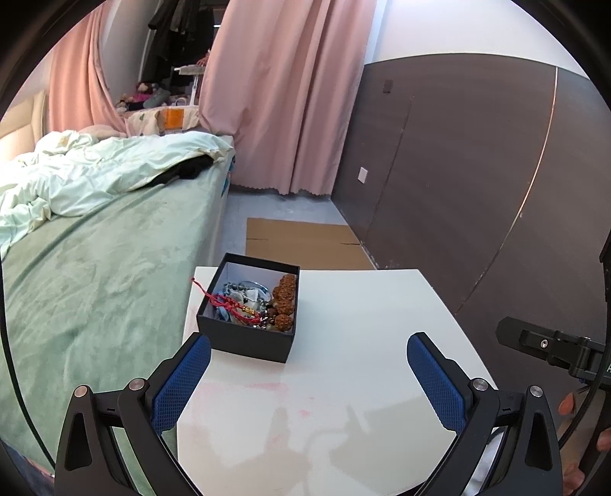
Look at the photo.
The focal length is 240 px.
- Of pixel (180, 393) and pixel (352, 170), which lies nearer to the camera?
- Looks like pixel (180, 393).
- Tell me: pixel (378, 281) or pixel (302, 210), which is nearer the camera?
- It looks like pixel (378, 281) is nearer.
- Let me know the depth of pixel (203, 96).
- 102.5 centimetres, roughly.
